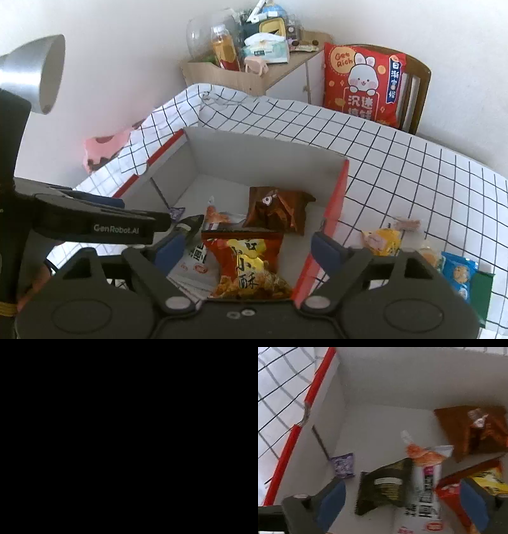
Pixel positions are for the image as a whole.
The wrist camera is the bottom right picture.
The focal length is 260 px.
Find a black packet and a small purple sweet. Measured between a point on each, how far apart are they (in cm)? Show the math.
Black packet: pixel (383, 490), depth ~ 25.4 cm
Small purple sweet: pixel (342, 465), depth ~ 30.6 cm
Offset across the image ~ 5.6 cm
Depth offset = 30.6 - 25.4 = 5.2 cm
Distance = sqrt(offset across the image**2 + depth offset**2) = sqrt(5.6**2 + 5.2**2) = 7.6 cm
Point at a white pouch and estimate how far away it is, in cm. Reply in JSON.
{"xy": [423, 522], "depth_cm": 24.7}
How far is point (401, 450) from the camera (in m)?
0.326
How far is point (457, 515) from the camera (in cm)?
24.5
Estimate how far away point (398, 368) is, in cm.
31.4
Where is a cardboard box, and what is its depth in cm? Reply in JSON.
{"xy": [441, 360], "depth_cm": 29.7}
